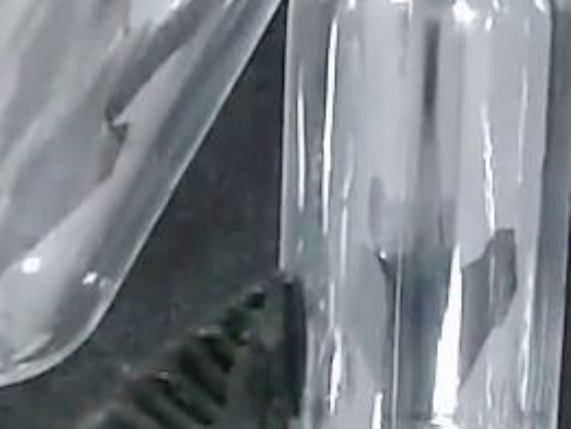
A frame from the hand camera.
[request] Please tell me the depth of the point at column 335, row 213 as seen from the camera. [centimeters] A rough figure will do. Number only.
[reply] 13
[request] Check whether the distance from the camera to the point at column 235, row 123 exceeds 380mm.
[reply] No
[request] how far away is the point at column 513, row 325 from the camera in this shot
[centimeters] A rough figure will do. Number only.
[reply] 13
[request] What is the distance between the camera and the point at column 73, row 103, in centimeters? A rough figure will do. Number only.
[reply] 14
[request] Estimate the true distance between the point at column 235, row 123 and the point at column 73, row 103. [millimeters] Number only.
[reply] 33
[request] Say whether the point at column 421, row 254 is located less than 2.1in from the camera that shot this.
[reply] No
